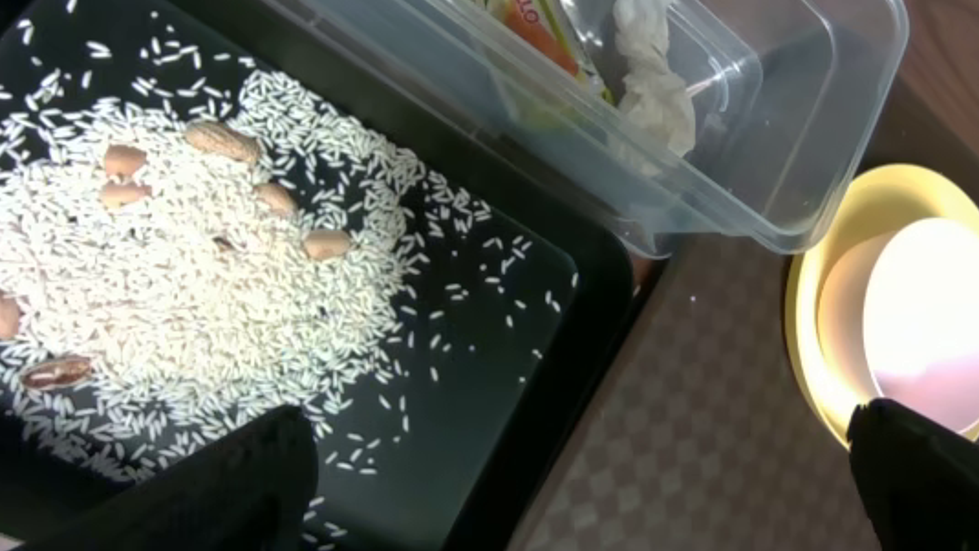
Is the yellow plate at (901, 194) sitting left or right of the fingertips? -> right
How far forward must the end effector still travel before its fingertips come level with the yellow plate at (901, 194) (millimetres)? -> about 272 millimetres
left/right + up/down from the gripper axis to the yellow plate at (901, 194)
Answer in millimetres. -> right 203 millimetres and down 74 millimetres
